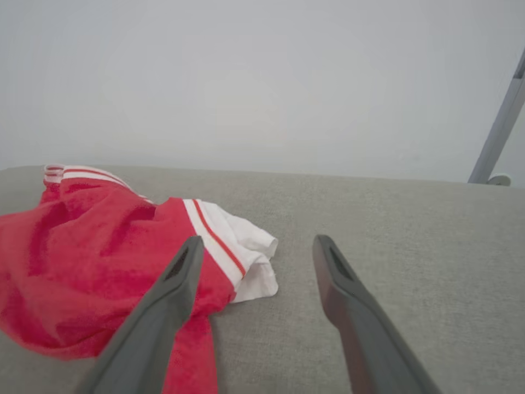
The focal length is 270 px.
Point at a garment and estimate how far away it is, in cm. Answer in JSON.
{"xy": [63, 261], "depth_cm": 18.9}
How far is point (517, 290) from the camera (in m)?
0.218
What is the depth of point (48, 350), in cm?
16.3
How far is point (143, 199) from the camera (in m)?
0.253
